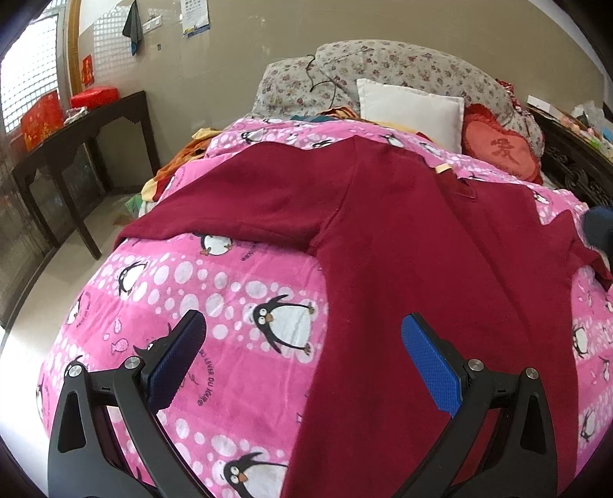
Is the point at (325, 208) in excess of 0.3 metres from the lens? Reply YES or NO.
NO
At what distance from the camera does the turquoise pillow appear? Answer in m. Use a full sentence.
I'd need a view that shows the turquoise pillow, and this one doesn't.
In this picture, how far from the camera is the pink penguin-print quilt seen at (215, 291)? Answer in m. Tell me briefly.
Looks like 0.197 metres.
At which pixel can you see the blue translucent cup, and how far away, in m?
No blue translucent cup in view, so I can't say.
Find a white square pillow. Give the pixel, then the depth in m.
(410, 111), 0.625 metres
